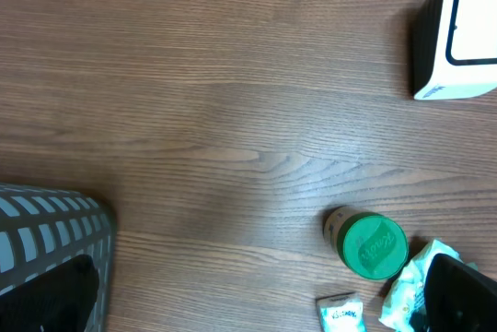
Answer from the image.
Fingertip proximity: the grey basket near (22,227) or the jar lid?
The grey basket.
